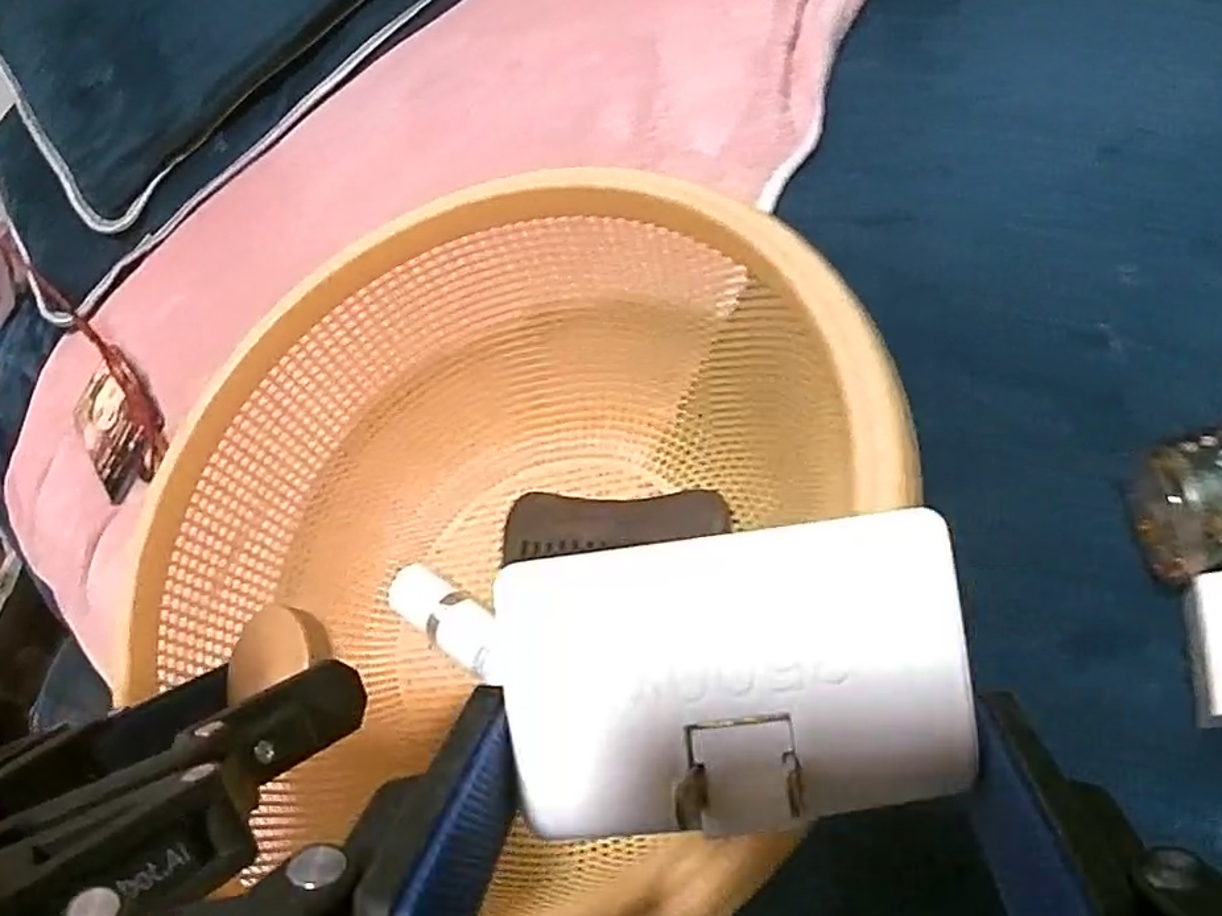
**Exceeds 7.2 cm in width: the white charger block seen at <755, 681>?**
nope

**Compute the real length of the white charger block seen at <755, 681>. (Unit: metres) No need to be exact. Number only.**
0.06

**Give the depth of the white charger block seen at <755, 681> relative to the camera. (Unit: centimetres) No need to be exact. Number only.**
11

